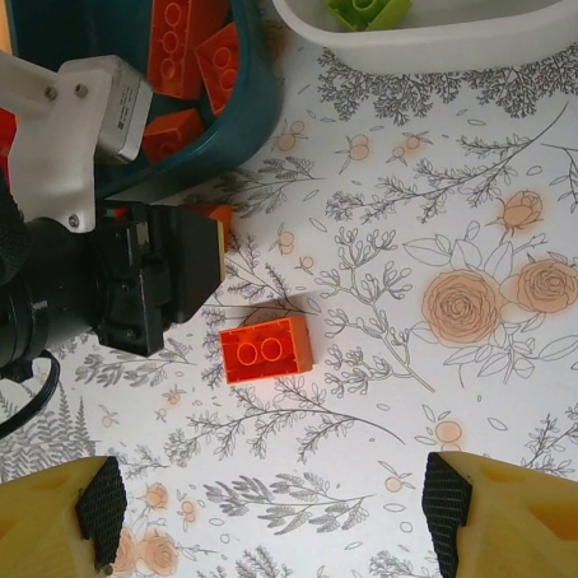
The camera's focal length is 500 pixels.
From the camera's view, to which side is the gripper displaced from the light green plastic brick near 368,7, left or right? -> Left
Suppose the light green plastic brick near 368,7 were carried across to the other side of the gripper. Would the gripper then be to the right of it, as the camera sees it? -> Yes
